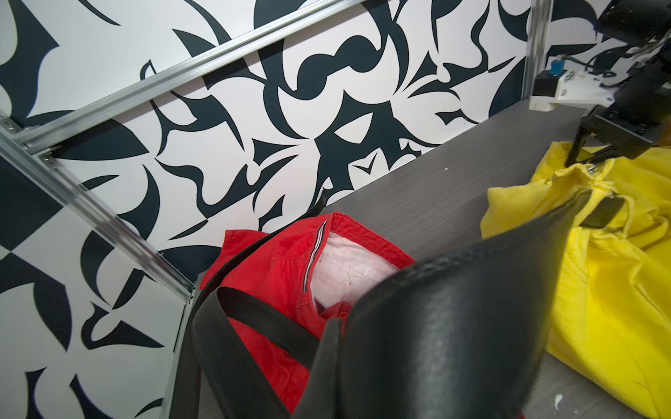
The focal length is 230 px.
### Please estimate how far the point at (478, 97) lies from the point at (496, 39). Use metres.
~0.14 metres.

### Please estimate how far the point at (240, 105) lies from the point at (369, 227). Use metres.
~0.39 metres.

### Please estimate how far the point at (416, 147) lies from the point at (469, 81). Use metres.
~0.23 metres.

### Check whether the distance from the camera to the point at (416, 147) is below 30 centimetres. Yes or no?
No.

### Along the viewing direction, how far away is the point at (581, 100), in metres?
~0.31 metres.

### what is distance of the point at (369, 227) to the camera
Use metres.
~0.56 metres.

